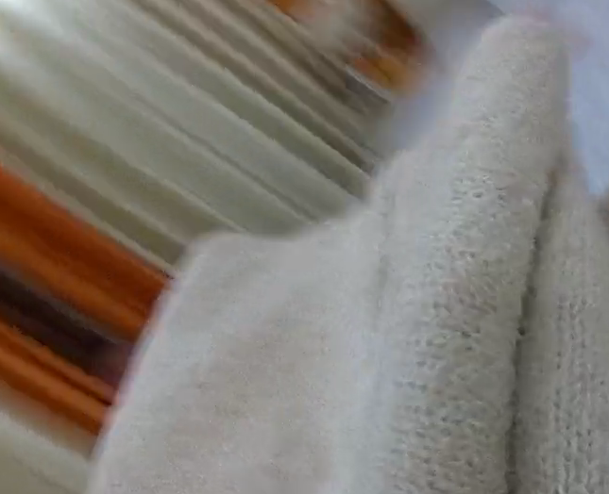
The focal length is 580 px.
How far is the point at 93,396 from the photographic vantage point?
4.404ft

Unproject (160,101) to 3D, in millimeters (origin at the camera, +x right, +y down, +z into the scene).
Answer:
(-496, -491, 1884)

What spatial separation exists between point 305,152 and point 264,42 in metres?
0.562

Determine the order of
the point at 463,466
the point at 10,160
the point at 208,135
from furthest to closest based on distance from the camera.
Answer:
the point at 208,135, the point at 10,160, the point at 463,466

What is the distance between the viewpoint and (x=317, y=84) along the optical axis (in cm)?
234.5

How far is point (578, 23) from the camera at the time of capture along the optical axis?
0.936 m

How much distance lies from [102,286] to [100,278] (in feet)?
0.070

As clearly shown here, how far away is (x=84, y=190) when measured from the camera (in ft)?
5.288

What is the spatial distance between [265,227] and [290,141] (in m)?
0.392

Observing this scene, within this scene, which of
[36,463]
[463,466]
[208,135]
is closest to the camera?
[463,466]

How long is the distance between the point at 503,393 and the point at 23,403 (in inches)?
56.73

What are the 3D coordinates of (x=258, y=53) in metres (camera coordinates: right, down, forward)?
(-0.219, -0.766, 2.245)

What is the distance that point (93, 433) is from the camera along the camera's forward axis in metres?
1.325

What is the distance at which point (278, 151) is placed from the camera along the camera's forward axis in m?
2.038

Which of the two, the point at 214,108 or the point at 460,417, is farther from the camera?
the point at 214,108

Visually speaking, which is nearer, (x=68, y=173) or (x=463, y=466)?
(x=463, y=466)

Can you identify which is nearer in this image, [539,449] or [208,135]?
[539,449]

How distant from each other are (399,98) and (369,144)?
0.824 feet

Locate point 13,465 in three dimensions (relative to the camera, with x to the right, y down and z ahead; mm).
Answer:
(-733, 454, 1219)

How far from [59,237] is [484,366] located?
161.7 centimetres

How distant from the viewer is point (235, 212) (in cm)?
183.4

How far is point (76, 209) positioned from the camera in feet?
5.173

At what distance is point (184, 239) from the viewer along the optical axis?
170.2 cm
